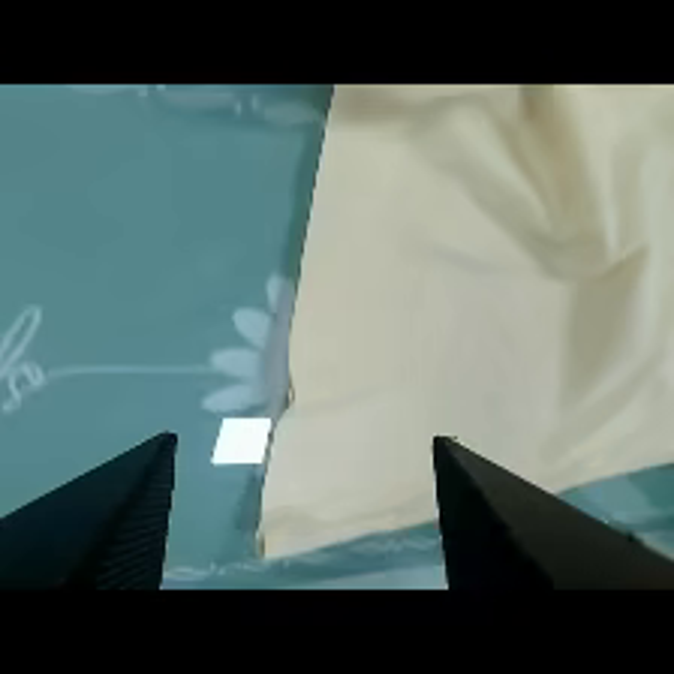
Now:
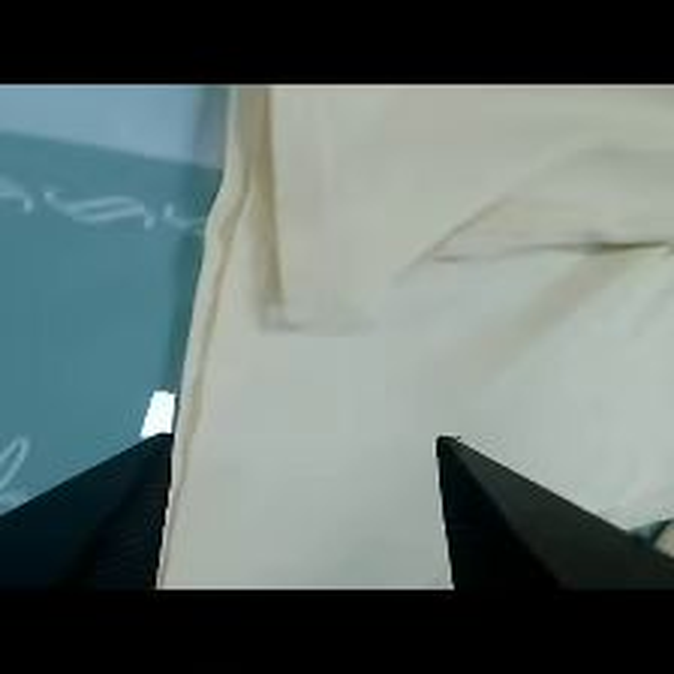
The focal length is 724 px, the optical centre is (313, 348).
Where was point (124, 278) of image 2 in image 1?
[120, 118]
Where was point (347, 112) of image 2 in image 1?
out of view
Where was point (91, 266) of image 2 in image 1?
[87, 102]
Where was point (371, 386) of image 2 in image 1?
[387, 261]
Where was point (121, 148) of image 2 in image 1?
out of view
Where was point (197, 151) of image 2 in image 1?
out of view
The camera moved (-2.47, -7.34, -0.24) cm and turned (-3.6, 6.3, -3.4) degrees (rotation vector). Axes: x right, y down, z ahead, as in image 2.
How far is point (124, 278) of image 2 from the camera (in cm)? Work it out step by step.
Same point in image 1: (120, 118)
Lens distortion: small
Without the rotation = (120, 118) rotated by (3.6, -6.3, 3.4) degrees = (43, 43)
Disparity in y = 43 - 278 = -235 px
Pixels from centre = 43 - 348 = -305 px
Depth = (focal length * move down - pixels from centre * move ahead) / disparity = (724 * (-7.34) - (-305) * (-0.24)) / (-235) = (-5314.16 - 73.2) / (-235) = -5387.36 / (-235) = 22.9 cm
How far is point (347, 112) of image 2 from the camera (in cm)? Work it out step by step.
Same point in image 1: out of view, so can't triangulate
Depth by eye ≈ 23.9 cm
